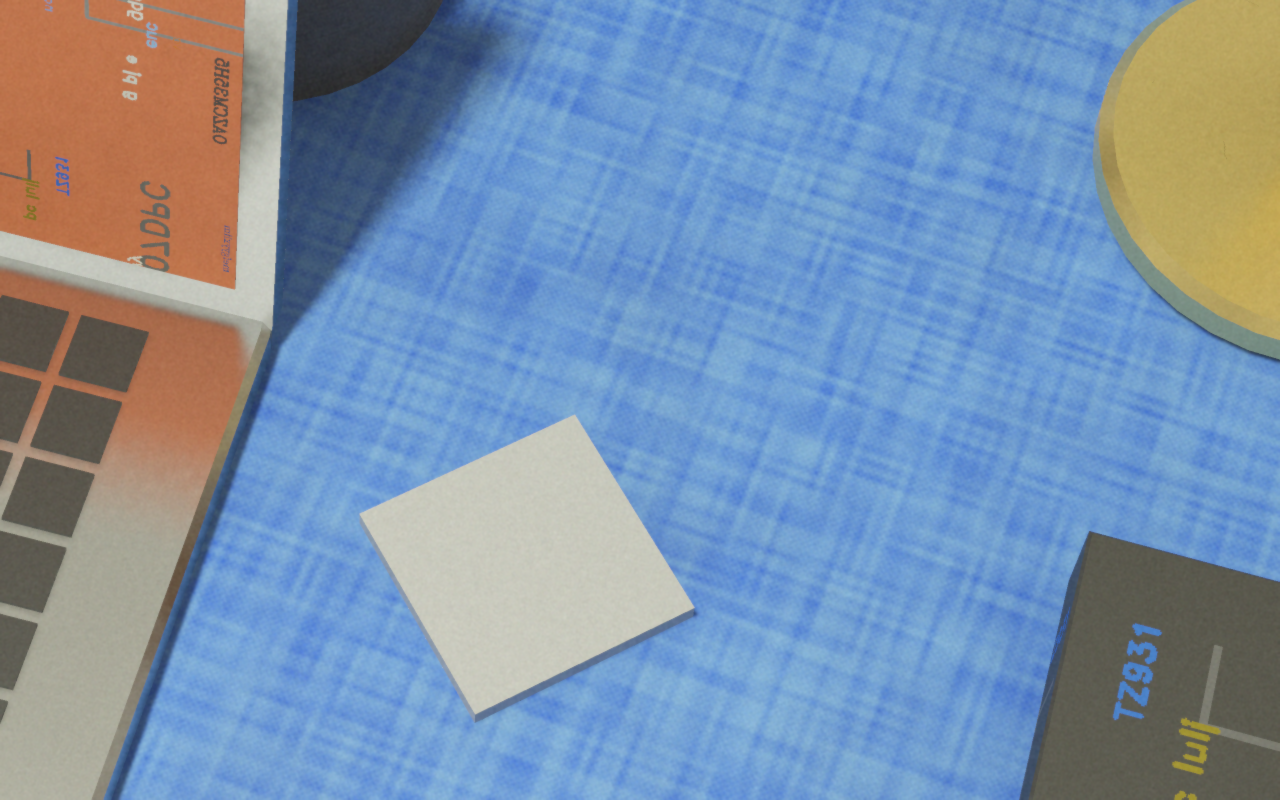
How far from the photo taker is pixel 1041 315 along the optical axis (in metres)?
0.774

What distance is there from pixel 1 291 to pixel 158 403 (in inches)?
1.85

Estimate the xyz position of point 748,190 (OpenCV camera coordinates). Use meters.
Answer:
(0.026, -0.051, 0.786)

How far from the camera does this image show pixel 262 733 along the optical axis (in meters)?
0.709

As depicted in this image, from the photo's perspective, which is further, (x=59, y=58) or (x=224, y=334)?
(x=224, y=334)

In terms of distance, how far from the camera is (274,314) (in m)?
0.745

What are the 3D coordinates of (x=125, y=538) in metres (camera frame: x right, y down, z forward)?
(-0.113, 0.030, 0.717)

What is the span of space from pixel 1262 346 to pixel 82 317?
275mm

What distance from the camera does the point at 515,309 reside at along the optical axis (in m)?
0.766

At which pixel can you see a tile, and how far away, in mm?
(525, 567), 728 mm

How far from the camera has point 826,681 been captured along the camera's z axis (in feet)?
2.376

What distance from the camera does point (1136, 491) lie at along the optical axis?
75.3cm

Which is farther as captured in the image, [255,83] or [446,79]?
[446,79]

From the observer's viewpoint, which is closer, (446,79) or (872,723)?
(872,723)

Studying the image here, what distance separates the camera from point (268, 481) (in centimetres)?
73.9

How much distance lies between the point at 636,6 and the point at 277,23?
15.4cm

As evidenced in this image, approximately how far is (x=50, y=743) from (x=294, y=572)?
0.228 ft

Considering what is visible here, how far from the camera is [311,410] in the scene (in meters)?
0.749
